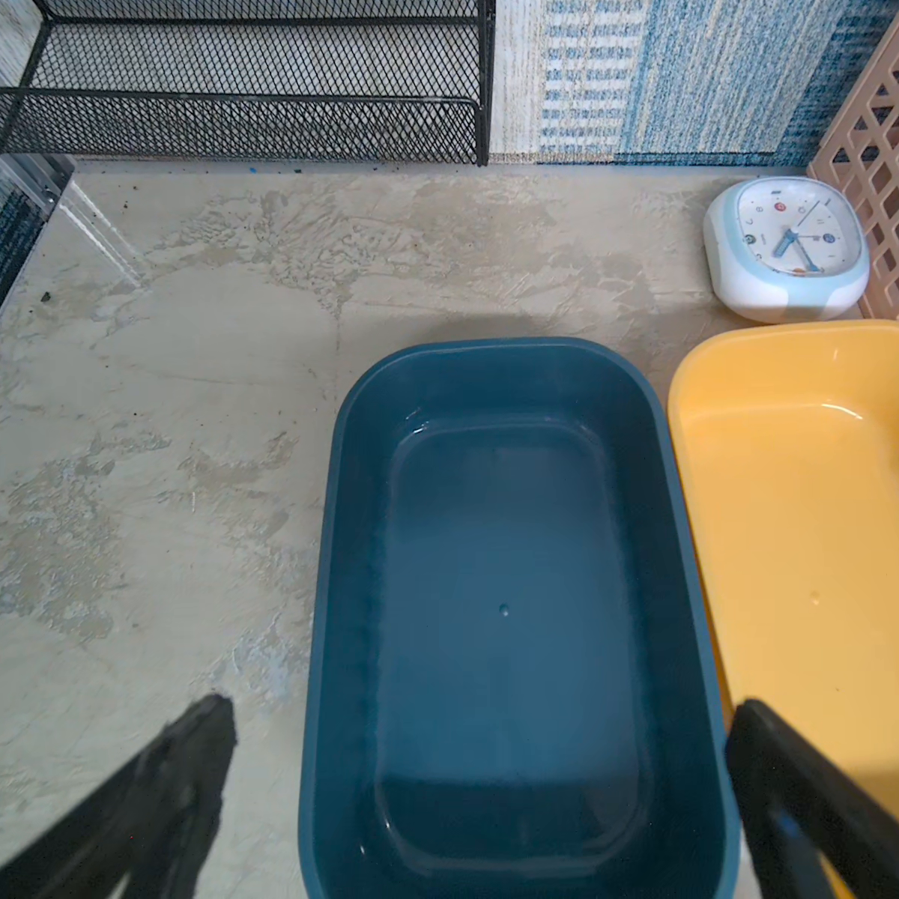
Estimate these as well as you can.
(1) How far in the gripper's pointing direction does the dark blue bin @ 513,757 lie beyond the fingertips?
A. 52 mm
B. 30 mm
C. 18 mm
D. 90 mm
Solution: D
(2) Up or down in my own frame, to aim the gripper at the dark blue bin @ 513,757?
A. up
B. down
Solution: B
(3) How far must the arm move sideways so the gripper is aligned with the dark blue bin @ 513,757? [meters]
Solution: Right: 0.010 m
